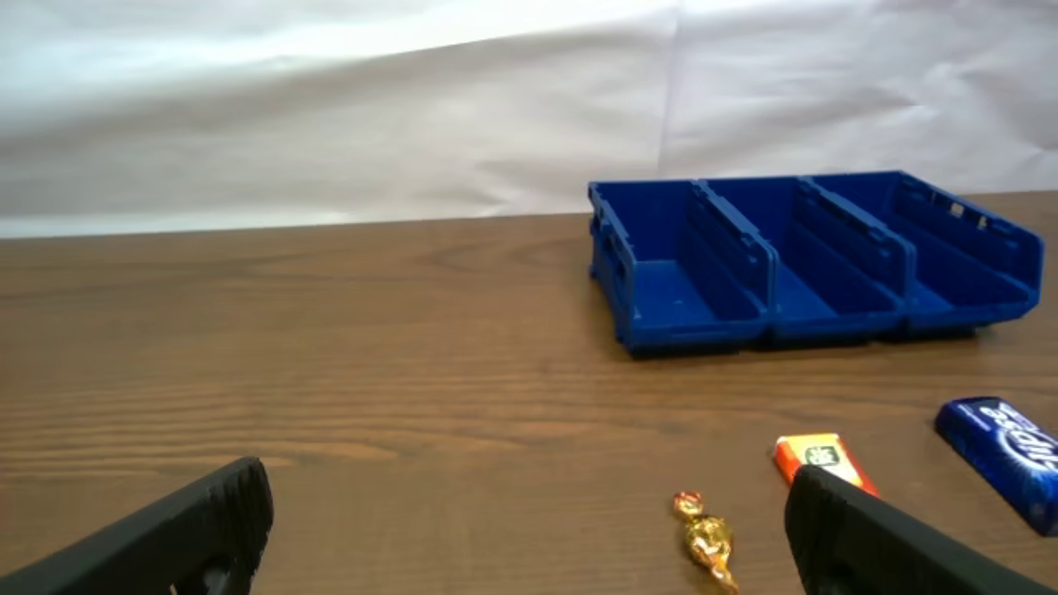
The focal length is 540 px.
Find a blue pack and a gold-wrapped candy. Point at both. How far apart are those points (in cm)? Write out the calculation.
Blue pack: pixel (1004, 445), depth ≈ 28.5 cm
Gold-wrapped candy: pixel (706, 536), depth ≈ 25.8 cm
Gap across the image ≈ 17.3 cm
Depth gap = 28.5 − 25.8 = 2.7 cm
Distance = √(gap across the image² + depth gap²) = √(17.3² + 2.7²) = 17.5 cm
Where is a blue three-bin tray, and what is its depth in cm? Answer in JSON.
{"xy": [838, 257], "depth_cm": 42.8}
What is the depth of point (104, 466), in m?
0.318
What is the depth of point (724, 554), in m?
0.251
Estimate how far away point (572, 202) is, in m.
0.606
